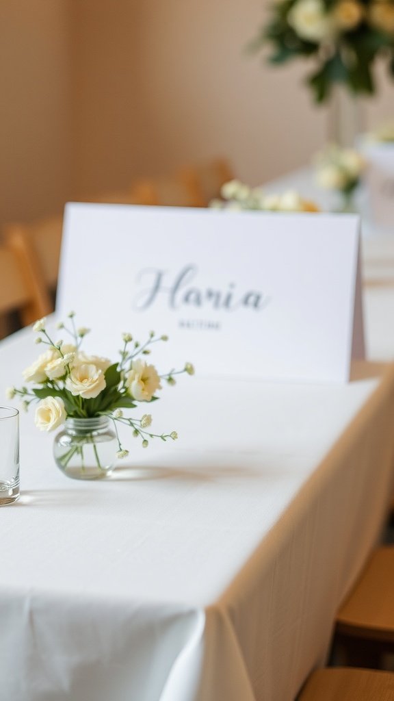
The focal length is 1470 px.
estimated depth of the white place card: 5.4 feet
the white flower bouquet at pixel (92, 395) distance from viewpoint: 4.4 feet
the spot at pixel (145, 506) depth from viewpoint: 4.4 feet
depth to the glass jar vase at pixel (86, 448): 4.5 feet
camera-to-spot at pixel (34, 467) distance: 4.7 feet
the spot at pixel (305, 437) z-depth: 4.9 feet
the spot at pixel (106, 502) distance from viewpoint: 4.4 feet
